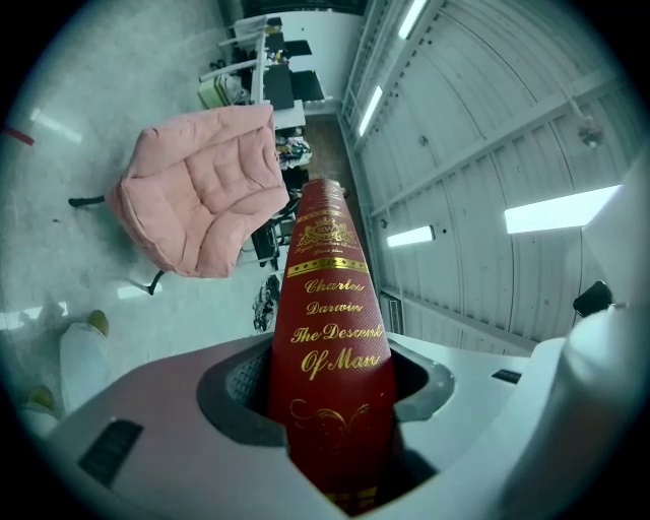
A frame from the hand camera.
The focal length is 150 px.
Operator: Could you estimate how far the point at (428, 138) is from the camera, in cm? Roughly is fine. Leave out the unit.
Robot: 166
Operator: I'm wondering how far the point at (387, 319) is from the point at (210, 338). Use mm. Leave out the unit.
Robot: 3817
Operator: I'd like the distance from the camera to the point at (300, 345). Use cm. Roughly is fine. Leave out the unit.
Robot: 7
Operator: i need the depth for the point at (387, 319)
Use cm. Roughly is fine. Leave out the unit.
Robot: 371
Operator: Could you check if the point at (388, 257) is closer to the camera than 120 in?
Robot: no
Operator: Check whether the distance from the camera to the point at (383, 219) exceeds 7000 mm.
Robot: no
